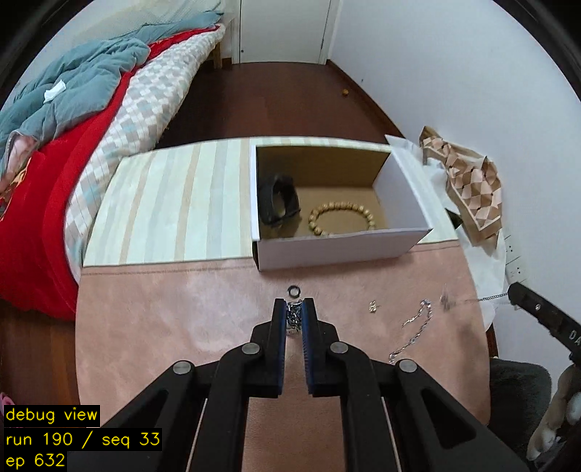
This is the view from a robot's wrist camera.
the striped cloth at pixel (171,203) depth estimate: 262 mm.
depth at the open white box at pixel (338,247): 205 mm.
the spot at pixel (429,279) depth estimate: 254 mm.
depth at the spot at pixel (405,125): 1013 mm.
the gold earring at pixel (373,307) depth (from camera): 231 mm.
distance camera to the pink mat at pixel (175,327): 198 mm.
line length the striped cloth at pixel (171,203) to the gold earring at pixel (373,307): 283 mm.
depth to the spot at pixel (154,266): 223 mm.
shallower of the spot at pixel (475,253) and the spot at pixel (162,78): The spot at pixel (162,78).
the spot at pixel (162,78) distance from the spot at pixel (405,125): 1202 mm.
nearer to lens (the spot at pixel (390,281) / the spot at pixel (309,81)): The spot at pixel (390,281).
